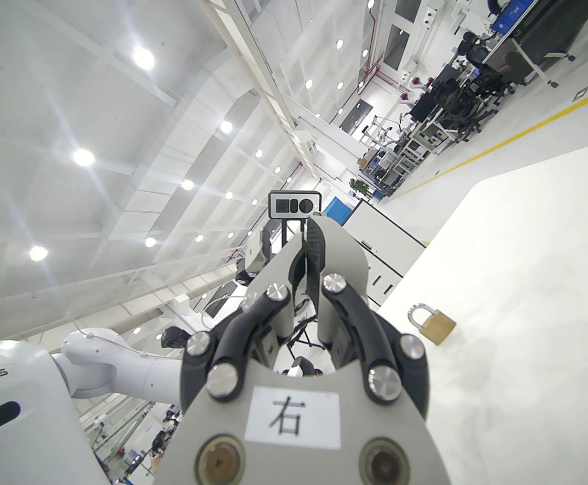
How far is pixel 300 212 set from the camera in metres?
0.289

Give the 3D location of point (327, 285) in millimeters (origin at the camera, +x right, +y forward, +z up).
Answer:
(13, 96, -24)

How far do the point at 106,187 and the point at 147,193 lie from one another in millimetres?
570

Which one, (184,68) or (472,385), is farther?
(184,68)

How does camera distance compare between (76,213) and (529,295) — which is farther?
(76,213)

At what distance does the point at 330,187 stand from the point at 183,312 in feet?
18.130

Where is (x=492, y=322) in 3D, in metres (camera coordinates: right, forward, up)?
(0.239, 0.256, -0.114)

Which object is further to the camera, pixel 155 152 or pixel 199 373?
pixel 155 152

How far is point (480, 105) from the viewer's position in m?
3.771

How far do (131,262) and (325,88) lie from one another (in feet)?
21.840

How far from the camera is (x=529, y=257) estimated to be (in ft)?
0.866

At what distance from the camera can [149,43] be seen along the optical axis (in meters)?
2.535

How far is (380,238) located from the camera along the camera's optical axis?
215.3 cm

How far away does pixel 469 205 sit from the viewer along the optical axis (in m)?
0.498

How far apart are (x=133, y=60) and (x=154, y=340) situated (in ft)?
20.072

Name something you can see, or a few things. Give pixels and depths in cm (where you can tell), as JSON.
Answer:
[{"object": "brass padlock", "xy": [431, 321]}, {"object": "white table", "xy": [506, 258], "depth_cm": 30.0}]

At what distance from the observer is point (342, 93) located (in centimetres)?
669.0

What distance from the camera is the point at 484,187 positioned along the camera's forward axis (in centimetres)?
48.7
